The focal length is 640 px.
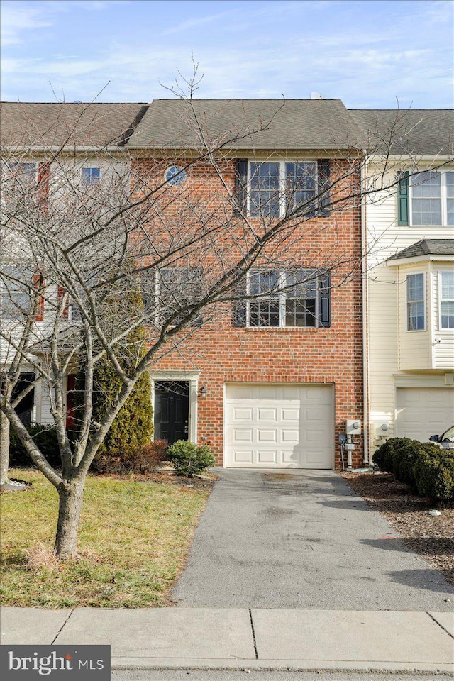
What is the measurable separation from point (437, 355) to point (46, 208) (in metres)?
10.4

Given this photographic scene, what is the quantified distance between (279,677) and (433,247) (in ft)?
42.3

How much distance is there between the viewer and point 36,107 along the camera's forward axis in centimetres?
1950

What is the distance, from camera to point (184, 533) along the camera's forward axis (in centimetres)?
904

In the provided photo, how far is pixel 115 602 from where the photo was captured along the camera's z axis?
244 inches

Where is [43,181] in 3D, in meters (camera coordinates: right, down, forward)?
(-2.74, -2.38, 9.61)

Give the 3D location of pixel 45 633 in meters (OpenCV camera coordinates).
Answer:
(-1.55, 2.49, 5.47)

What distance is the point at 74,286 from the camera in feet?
22.0

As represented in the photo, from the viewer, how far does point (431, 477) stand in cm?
1040

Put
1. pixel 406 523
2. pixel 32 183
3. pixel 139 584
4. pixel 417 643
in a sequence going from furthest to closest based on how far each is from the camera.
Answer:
pixel 406 523 > pixel 32 183 > pixel 139 584 > pixel 417 643

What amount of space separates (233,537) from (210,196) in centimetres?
486

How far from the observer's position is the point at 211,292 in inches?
269

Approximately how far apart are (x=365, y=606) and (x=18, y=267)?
6.34 meters

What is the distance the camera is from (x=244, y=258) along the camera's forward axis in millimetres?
5969

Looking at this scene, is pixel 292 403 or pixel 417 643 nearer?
pixel 417 643

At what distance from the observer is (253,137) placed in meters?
15.5

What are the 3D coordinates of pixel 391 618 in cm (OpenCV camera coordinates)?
(152, 256, 592)

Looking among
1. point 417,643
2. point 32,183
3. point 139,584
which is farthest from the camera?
point 32,183

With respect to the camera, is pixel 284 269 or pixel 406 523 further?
pixel 406 523

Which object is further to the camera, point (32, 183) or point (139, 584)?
point (32, 183)

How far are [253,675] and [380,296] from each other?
41.8ft

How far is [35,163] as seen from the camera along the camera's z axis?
10680mm

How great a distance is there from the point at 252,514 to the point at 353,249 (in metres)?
8.21
